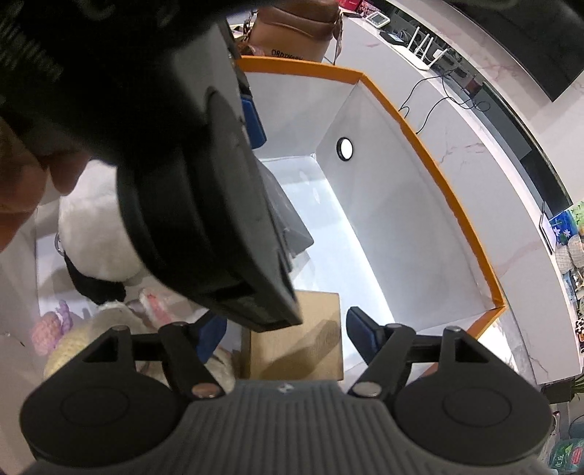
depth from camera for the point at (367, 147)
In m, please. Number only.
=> 0.236
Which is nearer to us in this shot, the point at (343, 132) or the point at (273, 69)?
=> point at (273, 69)
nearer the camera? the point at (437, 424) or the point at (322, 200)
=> point at (437, 424)
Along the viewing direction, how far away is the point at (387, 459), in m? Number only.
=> 0.033
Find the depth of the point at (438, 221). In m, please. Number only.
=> 0.187
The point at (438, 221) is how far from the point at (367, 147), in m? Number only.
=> 0.097
